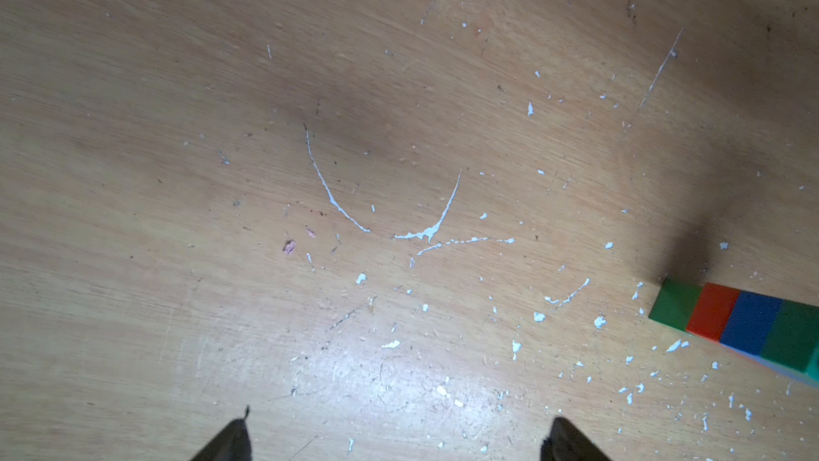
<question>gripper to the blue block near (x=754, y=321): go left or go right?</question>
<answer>right</answer>
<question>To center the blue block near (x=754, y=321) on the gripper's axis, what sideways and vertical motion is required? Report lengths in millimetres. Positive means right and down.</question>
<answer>(203, 33)</answer>
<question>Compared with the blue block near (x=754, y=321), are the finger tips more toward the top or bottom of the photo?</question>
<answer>bottom</answer>
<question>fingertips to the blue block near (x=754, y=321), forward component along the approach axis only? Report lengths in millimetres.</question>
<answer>85</answer>
